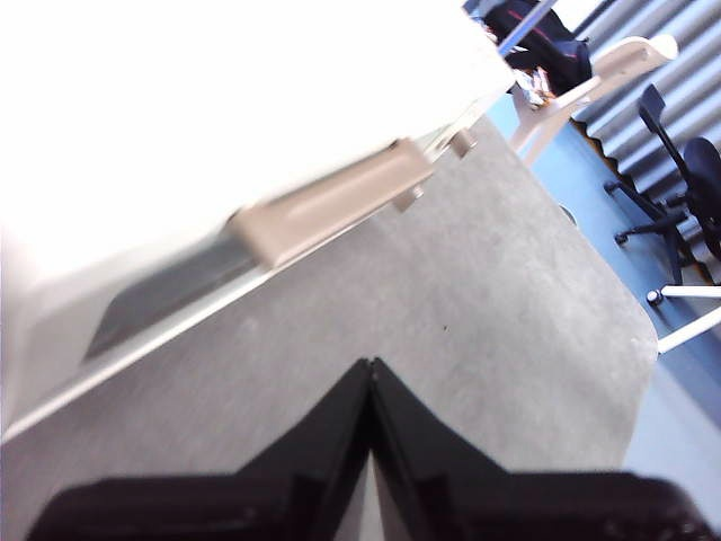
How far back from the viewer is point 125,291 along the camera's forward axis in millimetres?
203

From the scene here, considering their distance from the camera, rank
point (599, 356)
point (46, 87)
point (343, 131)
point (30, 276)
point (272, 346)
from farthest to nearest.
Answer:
point (599, 356) → point (272, 346) → point (343, 131) → point (46, 87) → point (30, 276)

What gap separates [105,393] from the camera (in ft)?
1.060

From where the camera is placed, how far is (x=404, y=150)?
0.285m

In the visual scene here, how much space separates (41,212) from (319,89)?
0.141 meters

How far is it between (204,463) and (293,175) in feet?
0.720

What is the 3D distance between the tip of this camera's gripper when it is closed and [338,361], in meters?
0.313

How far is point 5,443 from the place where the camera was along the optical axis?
0.928ft

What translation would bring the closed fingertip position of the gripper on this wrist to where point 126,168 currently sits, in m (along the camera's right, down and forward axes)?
(-0.082, -0.064, 0.049)

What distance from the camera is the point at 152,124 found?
18.5cm

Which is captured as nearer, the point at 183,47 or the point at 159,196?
the point at 159,196

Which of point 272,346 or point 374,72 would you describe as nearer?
point 374,72

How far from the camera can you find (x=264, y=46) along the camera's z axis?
0.790ft

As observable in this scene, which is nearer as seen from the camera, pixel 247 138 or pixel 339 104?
pixel 247 138

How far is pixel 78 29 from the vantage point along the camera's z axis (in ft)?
0.615

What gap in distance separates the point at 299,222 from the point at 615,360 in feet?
1.929

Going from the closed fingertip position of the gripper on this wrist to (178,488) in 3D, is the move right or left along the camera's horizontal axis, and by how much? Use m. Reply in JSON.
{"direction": "left", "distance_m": 0.022}

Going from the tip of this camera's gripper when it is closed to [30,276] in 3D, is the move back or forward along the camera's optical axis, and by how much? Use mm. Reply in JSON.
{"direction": "forward", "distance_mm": 21}

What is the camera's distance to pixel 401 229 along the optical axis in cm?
56.0

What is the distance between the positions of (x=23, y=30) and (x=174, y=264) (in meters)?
0.096

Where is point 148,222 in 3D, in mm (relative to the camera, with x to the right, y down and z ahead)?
(-72, -16, 167)

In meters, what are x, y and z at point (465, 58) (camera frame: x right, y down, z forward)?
(0.066, -0.147, 0.353)

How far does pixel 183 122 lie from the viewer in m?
0.194

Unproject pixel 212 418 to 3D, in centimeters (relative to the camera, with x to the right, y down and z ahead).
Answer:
(-10.7, 10.1, 35.2)

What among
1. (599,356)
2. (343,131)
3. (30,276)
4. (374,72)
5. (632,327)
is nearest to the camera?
(30,276)

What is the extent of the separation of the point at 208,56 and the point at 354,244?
30.3 cm

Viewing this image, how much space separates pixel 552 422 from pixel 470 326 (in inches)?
5.22
